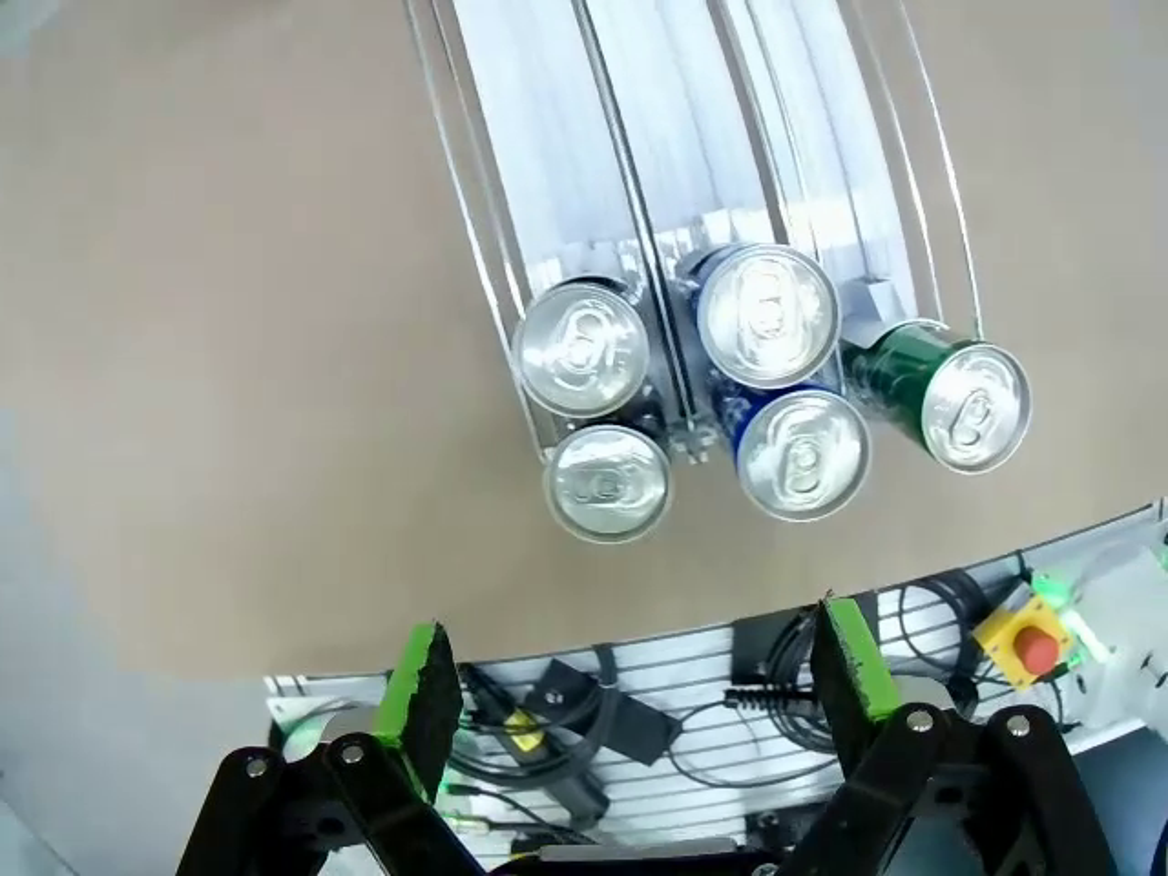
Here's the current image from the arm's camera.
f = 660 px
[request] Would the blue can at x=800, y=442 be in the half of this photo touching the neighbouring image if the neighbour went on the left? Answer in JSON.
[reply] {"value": "no"}
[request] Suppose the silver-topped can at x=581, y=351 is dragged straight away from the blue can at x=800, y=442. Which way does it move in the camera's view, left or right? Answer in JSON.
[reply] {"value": "left"}
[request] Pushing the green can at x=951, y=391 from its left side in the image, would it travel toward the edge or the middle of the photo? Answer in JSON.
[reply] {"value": "the edge"}
